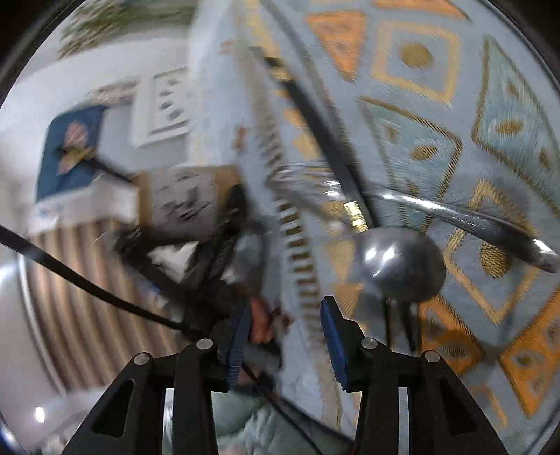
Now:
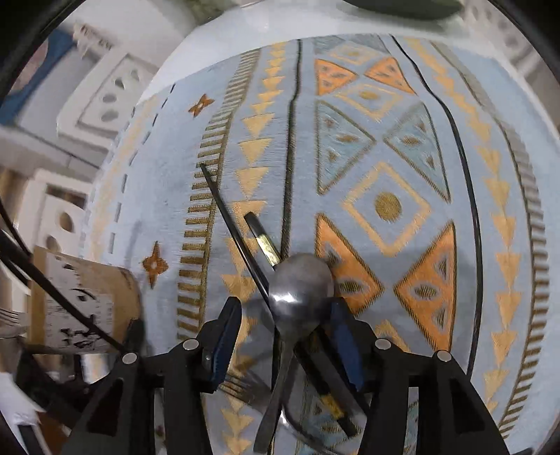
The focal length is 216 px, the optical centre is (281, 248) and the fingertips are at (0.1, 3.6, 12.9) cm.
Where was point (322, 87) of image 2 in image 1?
out of view
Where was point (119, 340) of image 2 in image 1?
[221, 206]
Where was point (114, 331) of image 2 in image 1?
[217, 199]
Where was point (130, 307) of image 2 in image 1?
[230, 178]
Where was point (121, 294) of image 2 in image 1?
[220, 171]
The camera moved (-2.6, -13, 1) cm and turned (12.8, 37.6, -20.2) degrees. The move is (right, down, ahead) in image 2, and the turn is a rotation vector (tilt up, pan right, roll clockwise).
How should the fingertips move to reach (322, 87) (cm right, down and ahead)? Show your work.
Match in image 1: out of view, so can't triangulate
Estimated depth ≈ 16.1 cm
Right of the camera ≈ 3.9 cm
Down from the camera ≈ -15.3 cm
Offset = (right, down, depth) - fingertips = (3.9, -15.3, 16.1) - (0.1, 3.6, 12.9) = (3.8, -18.9, 3.2) cm
Is that point where the fingertips would close? no
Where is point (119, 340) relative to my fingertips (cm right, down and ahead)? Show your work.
Match in image 1: (221, 206)
Lens distortion: too large to triangulate
Estimated depth ≈ 14.6 cm
Right of the camera ≈ -15.2 cm
Down from the camera ≈ 8.6 cm
Offset = (right, down, depth) - fingertips = (-15.2, 8.6, 14.6) - (0.1, 3.6, 12.9) = (-15.3, 5.0, 1.7) cm
Is that point where the fingertips would close? no
